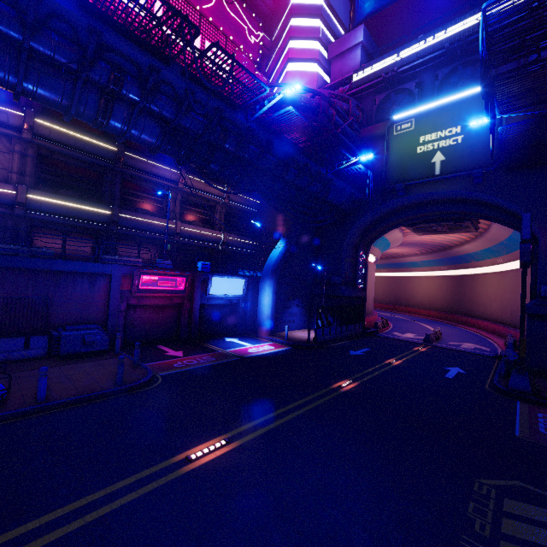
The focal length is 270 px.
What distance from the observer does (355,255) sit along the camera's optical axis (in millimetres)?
27422

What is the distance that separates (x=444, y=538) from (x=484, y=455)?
12.8 ft

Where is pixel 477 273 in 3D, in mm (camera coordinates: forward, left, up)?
(38812, -28927, -61)

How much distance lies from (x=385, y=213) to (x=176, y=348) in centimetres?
2087

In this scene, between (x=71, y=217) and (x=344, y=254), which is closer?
(x=71, y=217)

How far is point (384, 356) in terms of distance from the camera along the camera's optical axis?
60.2ft

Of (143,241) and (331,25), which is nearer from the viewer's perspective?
(143,241)

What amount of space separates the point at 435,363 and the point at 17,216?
27.7 m

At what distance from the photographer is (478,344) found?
25422 mm

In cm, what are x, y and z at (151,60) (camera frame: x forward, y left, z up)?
(1014, 452, 791)

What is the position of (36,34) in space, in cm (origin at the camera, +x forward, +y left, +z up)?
(857, 743, 749)

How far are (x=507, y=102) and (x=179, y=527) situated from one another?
1805 centimetres

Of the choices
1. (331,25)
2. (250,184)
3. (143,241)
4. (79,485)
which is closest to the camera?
(79,485)

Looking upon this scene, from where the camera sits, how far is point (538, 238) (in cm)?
1780

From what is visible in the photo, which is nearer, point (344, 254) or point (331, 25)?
point (344, 254)

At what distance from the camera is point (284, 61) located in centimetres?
3022

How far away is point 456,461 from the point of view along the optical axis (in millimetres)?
7371

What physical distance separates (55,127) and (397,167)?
2437 centimetres

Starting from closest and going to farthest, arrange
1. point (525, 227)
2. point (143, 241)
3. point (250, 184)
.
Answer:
point (525, 227)
point (250, 184)
point (143, 241)

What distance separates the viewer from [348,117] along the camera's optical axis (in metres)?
23.0

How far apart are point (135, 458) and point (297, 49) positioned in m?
37.6

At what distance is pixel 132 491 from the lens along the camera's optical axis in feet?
18.3

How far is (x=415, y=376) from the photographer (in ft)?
47.7
